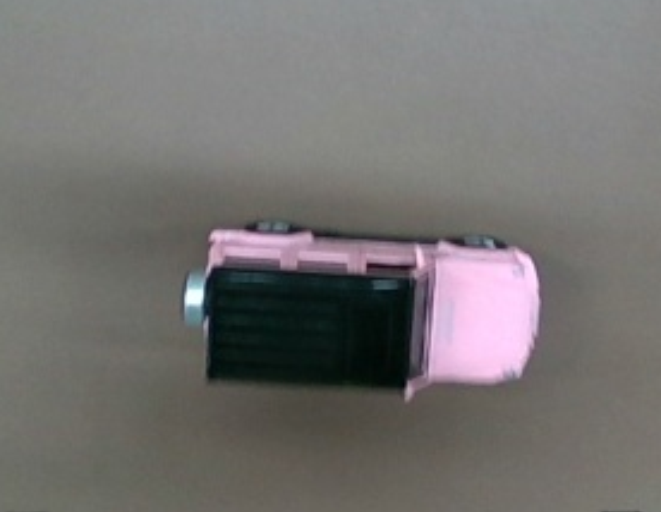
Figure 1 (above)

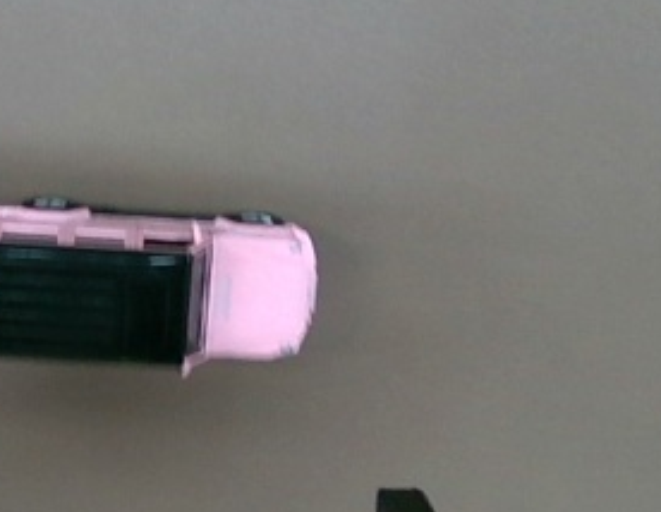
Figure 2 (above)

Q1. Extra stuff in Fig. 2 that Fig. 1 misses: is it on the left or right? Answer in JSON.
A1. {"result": "right"}

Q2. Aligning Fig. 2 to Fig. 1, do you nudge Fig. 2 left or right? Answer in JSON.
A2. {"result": "right"}

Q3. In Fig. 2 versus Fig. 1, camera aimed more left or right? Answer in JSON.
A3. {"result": "right"}

